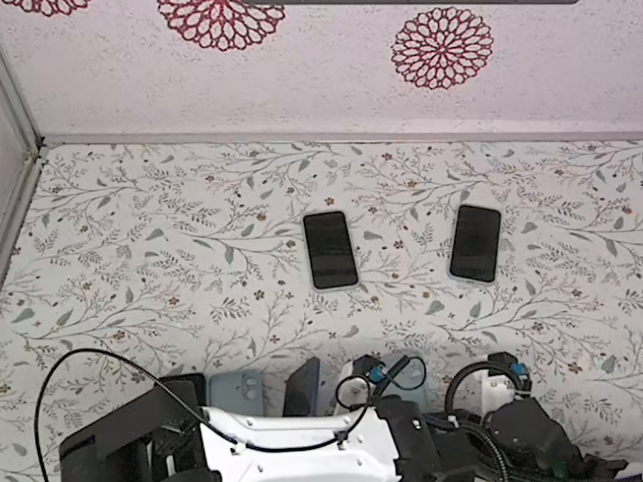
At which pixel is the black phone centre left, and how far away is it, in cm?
(331, 256), 106.9 cm
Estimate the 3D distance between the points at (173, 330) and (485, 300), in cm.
46.4
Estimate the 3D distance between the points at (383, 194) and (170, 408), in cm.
73.7
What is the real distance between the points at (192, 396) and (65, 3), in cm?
79.2
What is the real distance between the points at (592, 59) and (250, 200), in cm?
62.8
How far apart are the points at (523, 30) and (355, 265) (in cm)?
47.7
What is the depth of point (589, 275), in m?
1.060
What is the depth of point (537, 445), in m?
0.666
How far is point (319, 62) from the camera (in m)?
1.169
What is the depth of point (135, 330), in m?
0.998
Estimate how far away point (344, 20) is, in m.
1.100
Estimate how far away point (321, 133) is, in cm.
129.0
